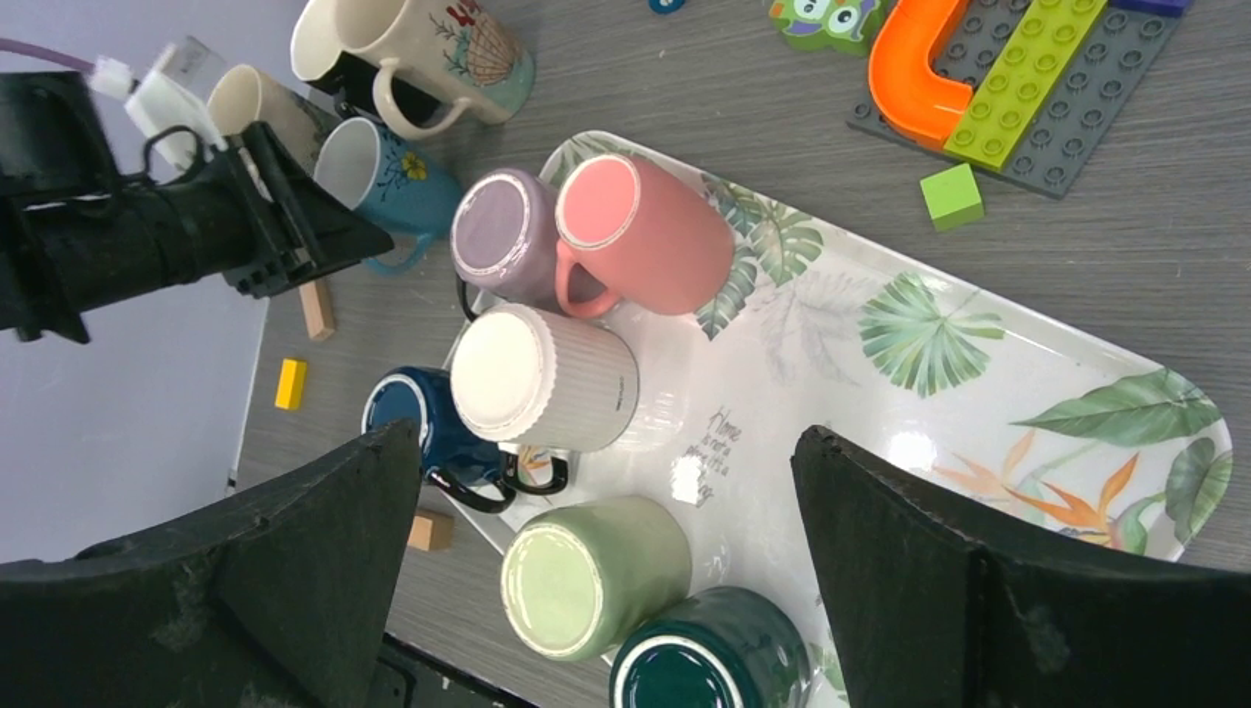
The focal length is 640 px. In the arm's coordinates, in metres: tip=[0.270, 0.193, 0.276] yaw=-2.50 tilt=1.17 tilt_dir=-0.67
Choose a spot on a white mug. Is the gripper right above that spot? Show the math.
White mug: pixel (431, 43)
Spot straight below the gripper: (849, 478)
Error right in the image ≈ -0.238 m
Error up in the image ≈ 0.311 m
Image right, in the arm's axes = (cos(yaw), sin(yaw)) = (cos(-2.50), sin(-2.50)) = (-0.801, -0.598)
Image up, in the arm's axes = (-sin(yaw), cos(yaw)) = (0.598, -0.801)
Move = error right * image right + error up * image up = -0.238 * (-0.801, -0.598) + 0.311 * (0.598, -0.801) = (0.377, -0.107) m
New position = tip + move = (0.270, 0.193) + (0.377, -0.107) = (0.647, 0.086) m
Length of the move = sqrt(0.377^2 + (-0.107)^2) = 0.392 m
Lined up (within 0.02 m)? 0.392 >= 0.02, so no
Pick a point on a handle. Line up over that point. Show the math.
Handle: pixel (596, 306)
Spot straight below the gripper: (849, 478)
Error right in the image ≈ -0.153 m
Error up in the image ≈ 0.122 m
Image right, in the arm's axes = (cos(yaw), sin(yaw)) = (cos(-2.50), sin(-2.50)) = (-0.801, -0.598)
Image up, in the arm's axes = (-sin(yaw), cos(yaw)) = (0.598, -0.801)
Move = error right * image right + error up * image up = -0.153 * (-0.801, -0.598) + 0.122 * (0.598, -0.801) = (0.196, -0.006) m
New position = tip + move = (0.270, 0.193) + (0.196, -0.006) = (0.466, 0.187) m
Length of the move = sqrt(0.196^2 + (-0.006)^2) = 0.196 m
Already lined up (within 0.02 m)? 0.196 >= 0.02, so no
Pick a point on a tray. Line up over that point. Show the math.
Tray: pixel (844, 339)
Spot straight below the gripper: (849, 478)
Error right in the image ≈ 0.005 m
Error up in the image ≈ 0.080 m
Image right, in the arm's axes = (cos(yaw), sin(yaw)) = (cos(-2.50), sin(-2.50)) = (-0.801, -0.598)
Image up, in the arm's axes = (-sin(yaw), cos(yaw)) = (0.598, -0.801)
Move = error right * image right + error up * image up = 0.005 * (-0.801, -0.598) + 0.080 * (0.598, -0.801) = (0.044, -0.067) m
New position = tip + move = (0.270, 0.193) + (0.044, -0.067) = (0.314, 0.126) m
Length of the move = sqrt(0.044^2 + (-0.067)^2) = 0.080 m
Already lined up (within 0.02 m)? 0.080 >= 0.02, so no
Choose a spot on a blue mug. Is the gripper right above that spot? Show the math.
Blue mug: pixel (375, 170)
Spot straight below the gripper: (849, 478)
Error right in the image ≈ -0.297 m
Error up in the image ≈ 0.231 m
Image right, in the arm's axes = (cos(yaw), sin(yaw)) = (cos(-2.50), sin(-2.50)) = (-0.801, -0.598)
Image up, in the arm's axes = (-sin(yaw), cos(yaw)) = (0.598, -0.801)
Move = error right * image right + error up * image up = -0.297 * (-0.801, -0.598) + 0.231 * (0.598, -0.801) = (0.376, -0.007) m
New position = tip + move = (0.270, 0.193) + (0.376, -0.007) = (0.646, 0.186) m
Length of the move = sqrt(0.376^2 + (-0.007)^2) = 0.376 m
Lined up (within 0.02 m)? 0.376 >= 0.02, so no
